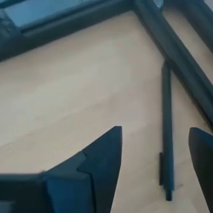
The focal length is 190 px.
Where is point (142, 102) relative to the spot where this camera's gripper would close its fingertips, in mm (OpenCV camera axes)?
(10, -23, 100)

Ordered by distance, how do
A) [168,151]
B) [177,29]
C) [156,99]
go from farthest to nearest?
[177,29], [156,99], [168,151]

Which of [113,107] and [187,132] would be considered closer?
[187,132]

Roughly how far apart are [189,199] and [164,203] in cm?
2.3

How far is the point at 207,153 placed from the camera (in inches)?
3.08

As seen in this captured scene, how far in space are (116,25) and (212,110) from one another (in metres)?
0.160

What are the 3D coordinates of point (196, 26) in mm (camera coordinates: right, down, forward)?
(109, -99, 220)

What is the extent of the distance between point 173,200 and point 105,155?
0.130 metres

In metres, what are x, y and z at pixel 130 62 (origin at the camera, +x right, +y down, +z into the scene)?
(0.030, -0.052, 0.226)

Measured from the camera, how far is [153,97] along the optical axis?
0.673ft

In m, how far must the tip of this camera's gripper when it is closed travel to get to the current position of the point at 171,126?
0.090

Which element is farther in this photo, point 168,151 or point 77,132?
point 77,132

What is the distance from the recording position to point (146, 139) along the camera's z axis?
0.190m

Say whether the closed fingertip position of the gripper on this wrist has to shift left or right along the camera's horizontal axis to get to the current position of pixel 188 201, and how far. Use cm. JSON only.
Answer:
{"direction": "right", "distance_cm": 4.5}

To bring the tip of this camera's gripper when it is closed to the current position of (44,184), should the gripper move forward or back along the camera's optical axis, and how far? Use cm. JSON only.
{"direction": "back", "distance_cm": 7.1}

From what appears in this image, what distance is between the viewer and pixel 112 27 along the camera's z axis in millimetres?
251

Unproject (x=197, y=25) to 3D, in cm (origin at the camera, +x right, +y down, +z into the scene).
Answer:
(10.9, -9.9, 21.7)

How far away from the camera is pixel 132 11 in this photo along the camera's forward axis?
25.3 centimetres

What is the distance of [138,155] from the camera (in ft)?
0.608

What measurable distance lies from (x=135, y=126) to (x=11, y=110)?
138 mm

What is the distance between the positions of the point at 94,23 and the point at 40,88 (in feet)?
0.357

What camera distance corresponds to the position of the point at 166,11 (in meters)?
0.241

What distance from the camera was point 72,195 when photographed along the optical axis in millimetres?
45

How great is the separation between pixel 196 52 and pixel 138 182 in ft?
0.531

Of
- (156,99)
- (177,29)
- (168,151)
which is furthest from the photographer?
(177,29)

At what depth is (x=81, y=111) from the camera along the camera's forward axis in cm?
21.4
